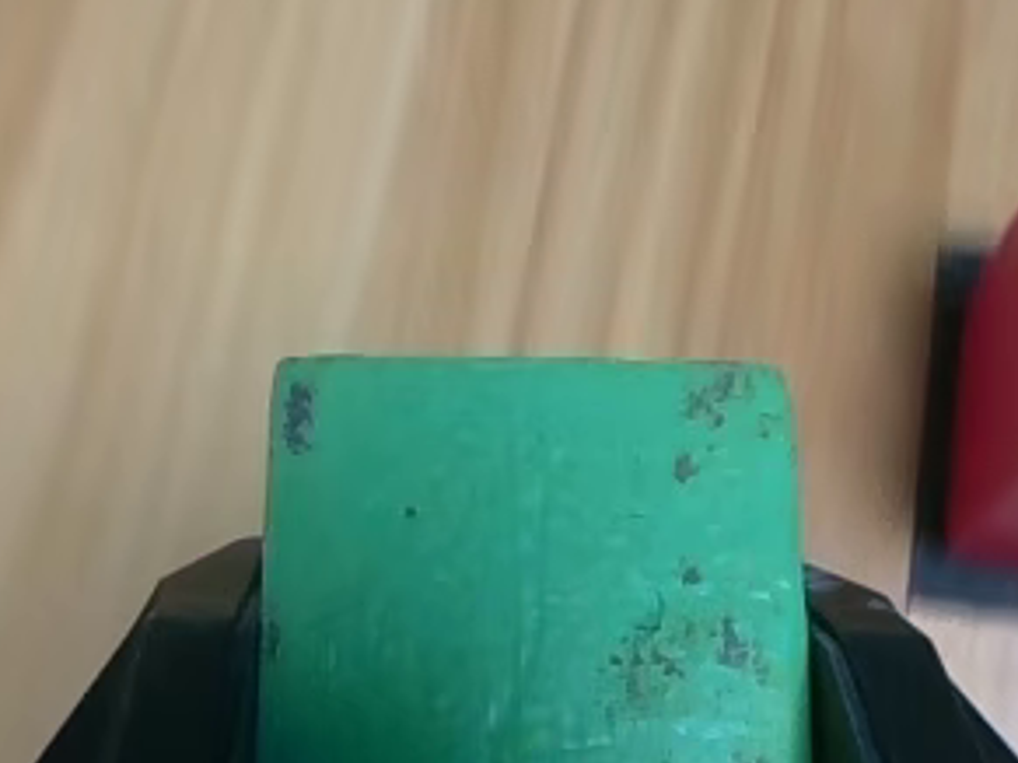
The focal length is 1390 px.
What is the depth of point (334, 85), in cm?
20.2
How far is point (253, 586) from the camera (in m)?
0.108
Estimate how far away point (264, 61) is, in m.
0.204
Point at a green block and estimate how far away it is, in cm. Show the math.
Position in the image: (533, 624)
Edge pixels: (259, 620), (804, 636)
Size in pixels = √((804 − 259)² + (636 − 620)²) = 545 px
Real size ≈ 3.9 cm
Depth = focal length × real size / size in pixels = 1390 × 3.9 / 545 = 9.9 cm
